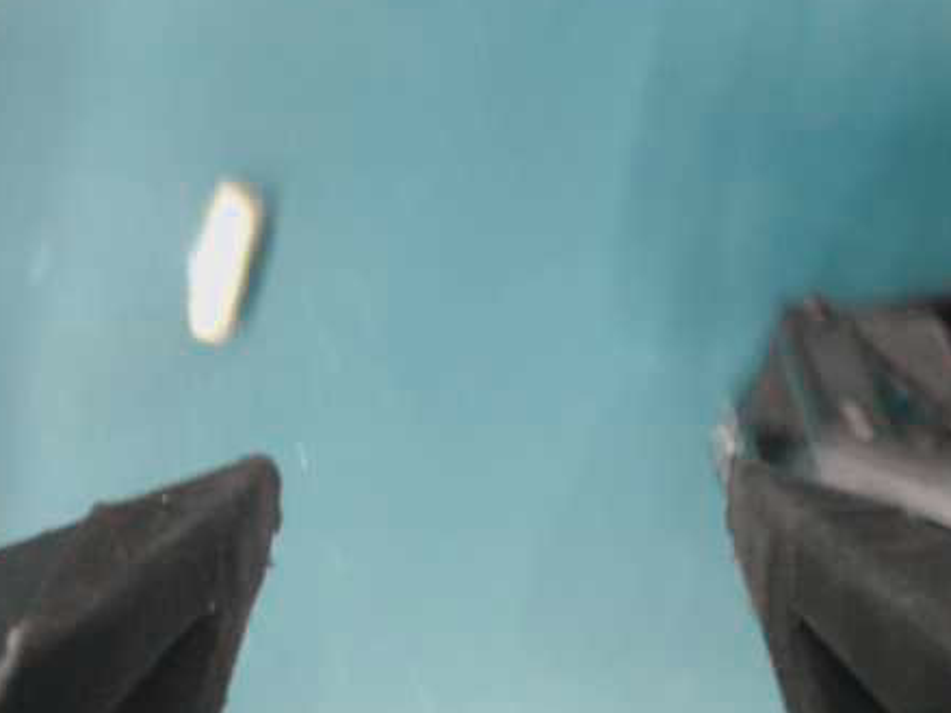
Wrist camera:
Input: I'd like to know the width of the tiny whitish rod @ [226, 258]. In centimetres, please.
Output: Something like 1.2 cm.
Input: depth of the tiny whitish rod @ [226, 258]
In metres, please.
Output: About 0.276 m from the camera.
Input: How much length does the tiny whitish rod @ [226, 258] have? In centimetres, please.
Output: About 3.1 cm, I think.
